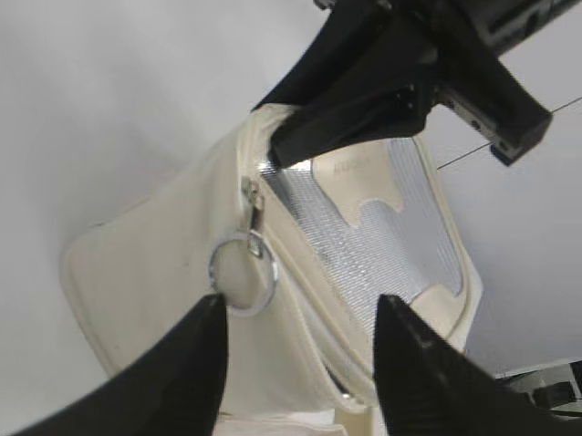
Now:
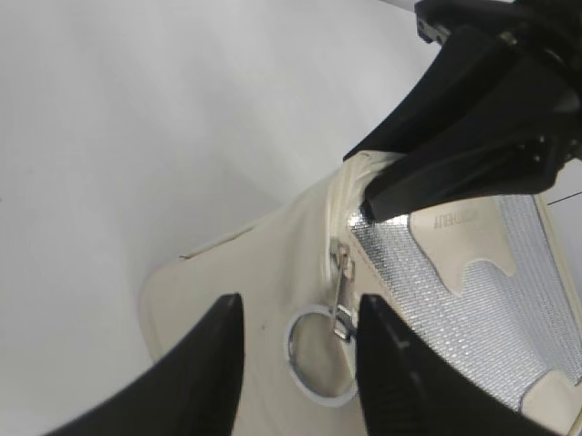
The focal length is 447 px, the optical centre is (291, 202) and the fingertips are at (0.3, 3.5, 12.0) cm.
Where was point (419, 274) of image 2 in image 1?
[321, 210]
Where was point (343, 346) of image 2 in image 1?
[256, 261]
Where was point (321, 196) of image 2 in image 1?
[232, 143]
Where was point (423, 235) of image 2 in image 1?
[325, 179]
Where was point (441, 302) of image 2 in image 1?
[340, 232]
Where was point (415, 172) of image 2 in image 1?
[313, 119]
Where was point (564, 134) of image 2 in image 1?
[428, 82]
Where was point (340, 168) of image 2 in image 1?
[247, 120]
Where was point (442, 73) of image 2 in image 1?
[332, 34]
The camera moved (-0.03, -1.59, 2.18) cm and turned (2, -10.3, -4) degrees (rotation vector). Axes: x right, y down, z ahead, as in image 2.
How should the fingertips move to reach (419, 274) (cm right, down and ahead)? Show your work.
Same point in image 1: (321, 210)
Lens distortion: small
With the camera's turn undone = (321, 210) rotated by (-2, 10.3, 4) degrees = (402, 231)
Parallax in y = 231 − 274 = -43 px
Pixels from centre = 231 − 202 = 29 px
Depth = (focal length × move down − pixels from centre × move ahead) / parallax = (447 × (-1.59) − 29 × 2.18) / (-43) = (-710.73 − 63.22) / (-43) = -773.95 / (-43) = 18.0 cm
Right of the camera = (x − centre x) × depth / focal length = (419 − 291) × 18.0 / 447 = 5.2 cm
Down from the camera = (y − centre y) × depth / focal length = (274 − 202) × 18.0 / 447 = 2.9 cm
Offset = (right, down, depth) − fingertips = (5.2, 2.9, 18.0) − (0.3, 3.5, 12.0) = (4.9, -0.6, 6.0) cm
Between the fingers? no
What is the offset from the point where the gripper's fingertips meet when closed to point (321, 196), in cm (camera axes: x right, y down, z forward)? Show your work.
Same point in image 1: (232, 143)
Lens distortion: small
With the camera's turn undone = (232, 143) rotated by (-2, 10.3, 4) degrees = (316, 158)
Parallax in y = 158 − 196 = -38 px
Pixels from centre = 158 − 202 = -44 px
Depth = (focal length × move down − pixels from centre × move ahead) / parallax = (447 × (-1.59) − (-44) × 2.18) / (-38) = (-710.73 − (-95.92)) / (-38) = -614.81 / (-38) = 16.2 cm
Right of the camera = (x − centre x) × depth / focal length = (321 − 291) × 16.2 / 447 = 1.1 cm
Down from the camera = (y − centre y) × depth / focal length = (196 − 202) × 16.2 / 447 = -0.2 cm
Offset = (right, down, depth) − fingertips = (1.1, -0.2, 16.2) − (0.3, 3.5, 12.0) = (0.8, -3.7, 4.2) cm
Between the fingers? no
